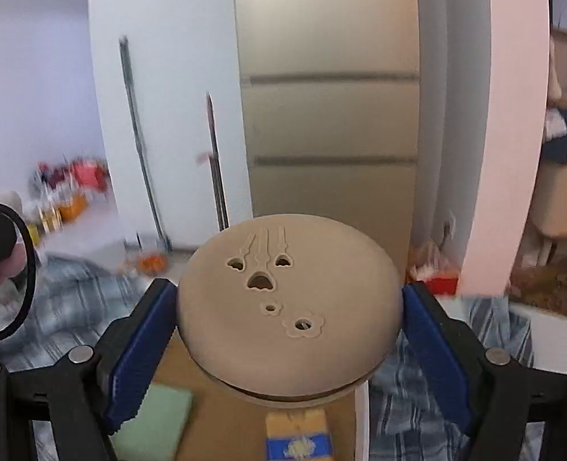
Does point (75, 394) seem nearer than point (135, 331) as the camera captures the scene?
Yes

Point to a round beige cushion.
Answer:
[287, 301]

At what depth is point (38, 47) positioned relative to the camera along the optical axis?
2.196m

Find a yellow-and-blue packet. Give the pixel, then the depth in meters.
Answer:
(301, 454), 0.247 meters

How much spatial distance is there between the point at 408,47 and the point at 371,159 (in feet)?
1.150

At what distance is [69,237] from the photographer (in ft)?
7.044

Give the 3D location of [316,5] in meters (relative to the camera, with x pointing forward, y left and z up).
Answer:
(0.804, -0.089, 0.607)

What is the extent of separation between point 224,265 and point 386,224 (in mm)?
1027

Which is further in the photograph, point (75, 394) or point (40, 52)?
point (40, 52)

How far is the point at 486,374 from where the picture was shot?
6.7 centimetres

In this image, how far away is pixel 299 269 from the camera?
12.3 centimetres

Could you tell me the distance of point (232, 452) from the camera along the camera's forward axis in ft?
0.880

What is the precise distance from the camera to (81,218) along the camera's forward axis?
2.391 m

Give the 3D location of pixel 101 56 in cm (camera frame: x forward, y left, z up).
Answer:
(143.2, 93.5, 85.3)

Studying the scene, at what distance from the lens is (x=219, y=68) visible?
1406 millimetres

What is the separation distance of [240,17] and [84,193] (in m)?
2.294

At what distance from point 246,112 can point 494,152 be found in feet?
2.707

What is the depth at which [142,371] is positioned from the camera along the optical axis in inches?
3.22

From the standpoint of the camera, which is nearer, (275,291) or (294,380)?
(294,380)
